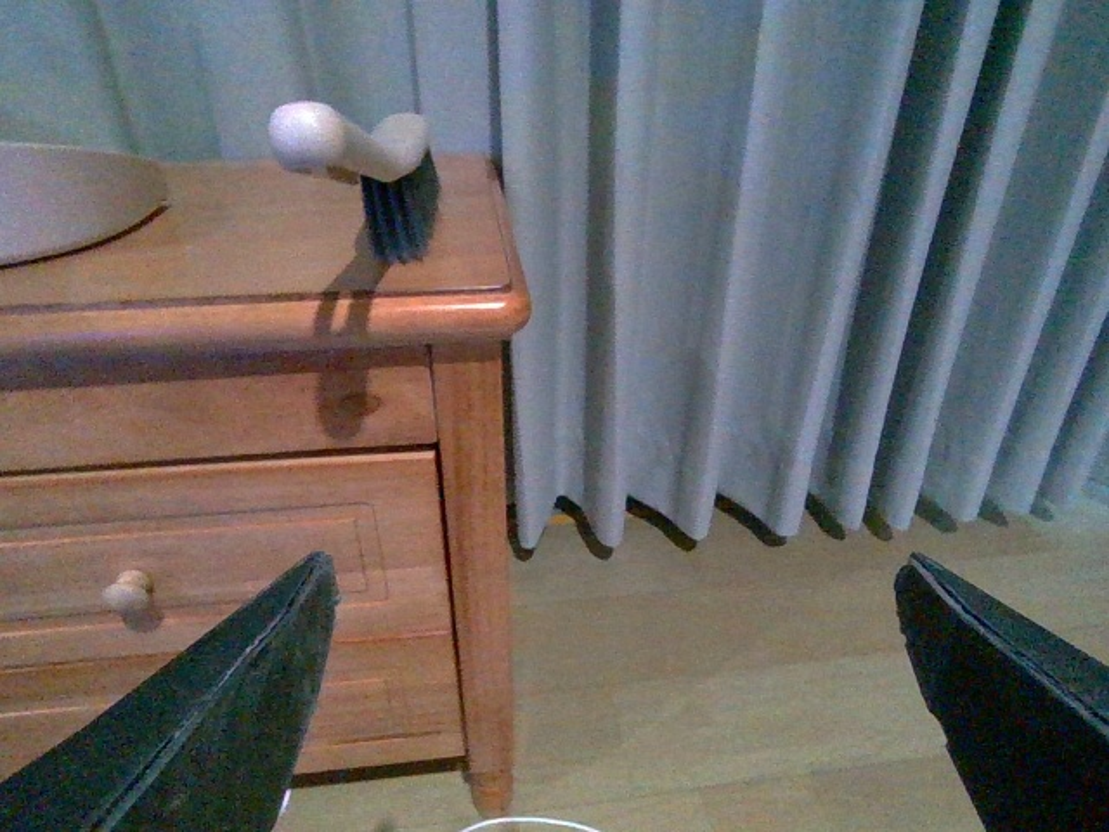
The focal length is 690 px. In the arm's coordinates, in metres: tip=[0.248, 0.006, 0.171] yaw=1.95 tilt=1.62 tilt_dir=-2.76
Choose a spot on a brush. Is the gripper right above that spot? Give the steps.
Brush: at (402, 207)
Going straight down, the gripper lands: below the picture
Gap right in the picture ~ -0.103 m
Gap up in the picture ~ 0.354 m
Picture right, in the arm's axes = (cos(yaw), sin(yaw)) = (cos(1.95), sin(1.95)) = (-0.370, 0.929)
Picture up, in the arm's axes = (-sin(yaw), cos(yaw)) = (-0.929, -0.370)
Move = gap right * picture right + gap up * picture up = -0.103 * (-0.370, 0.929) + 0.354 * (-0.929, -0.370) = (-0.291, -0.227) m
Target = tip + move = (0.248, 0.006) + (-0.291, -0.227) = (-0.043, -0.221) m
Length of the move = sqrt((-0.291)**2 + (-0.227)**2) = 0.369 m
Lined up (within 0.02 m)? 0.369 >= 0.02, so no
